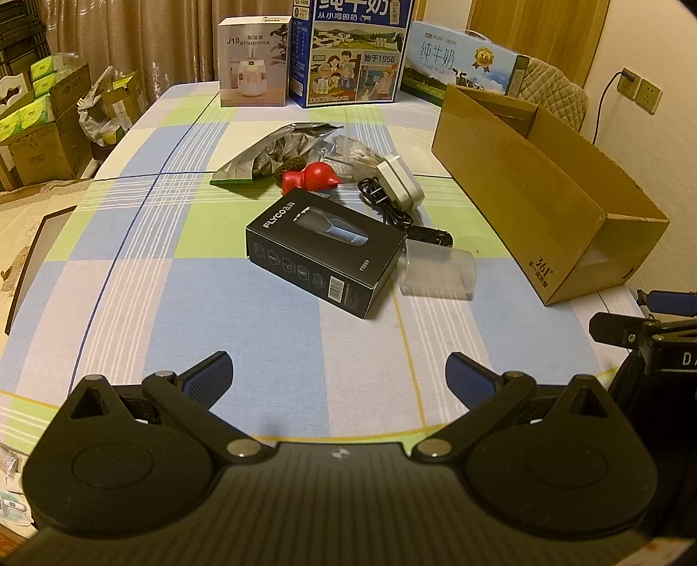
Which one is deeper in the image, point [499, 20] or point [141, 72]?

Point [141, 72].

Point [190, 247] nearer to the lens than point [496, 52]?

Yes.

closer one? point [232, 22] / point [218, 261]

Point [218, 261].

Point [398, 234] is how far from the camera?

29.4 centimeters.

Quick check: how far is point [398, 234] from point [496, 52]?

58.0 centimeters.

